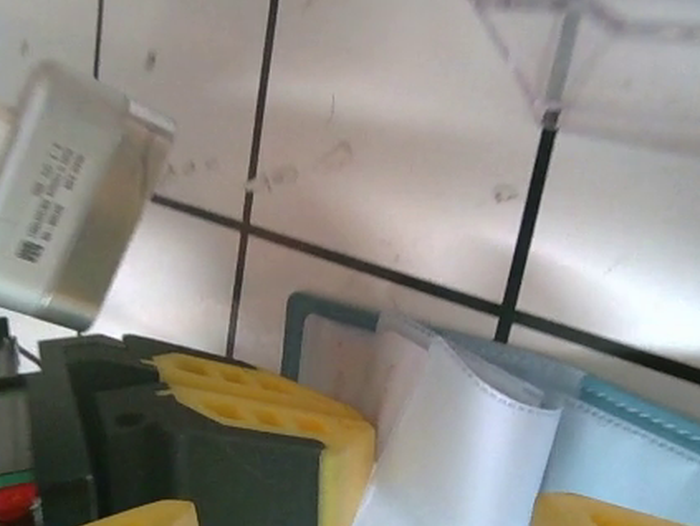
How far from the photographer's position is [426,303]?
18.5 cm

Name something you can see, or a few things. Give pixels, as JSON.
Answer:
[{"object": "raised clear sleeve", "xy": [457, 515]}, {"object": "clear plastic box", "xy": [680, 20]}]

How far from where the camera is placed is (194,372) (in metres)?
0.175

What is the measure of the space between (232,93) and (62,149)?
12.8 cm

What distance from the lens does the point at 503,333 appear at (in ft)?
0.561

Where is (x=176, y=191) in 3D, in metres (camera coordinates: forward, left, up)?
(0.250, 0.066, 0.027)

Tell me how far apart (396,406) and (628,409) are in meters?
0.061

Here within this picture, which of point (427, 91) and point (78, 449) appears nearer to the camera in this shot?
point (78, 449)

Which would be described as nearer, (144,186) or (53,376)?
(144,186)

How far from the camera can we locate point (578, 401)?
15.4cm

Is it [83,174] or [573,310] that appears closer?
[83,174]

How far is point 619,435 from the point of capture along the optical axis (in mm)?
148

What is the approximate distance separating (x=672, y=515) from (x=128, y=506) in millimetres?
117

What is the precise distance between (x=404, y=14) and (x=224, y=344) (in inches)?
5.09

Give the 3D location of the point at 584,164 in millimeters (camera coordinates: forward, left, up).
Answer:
(156, -56, 23)

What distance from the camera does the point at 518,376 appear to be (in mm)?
162

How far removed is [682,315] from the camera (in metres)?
0.144

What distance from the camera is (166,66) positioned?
247mm
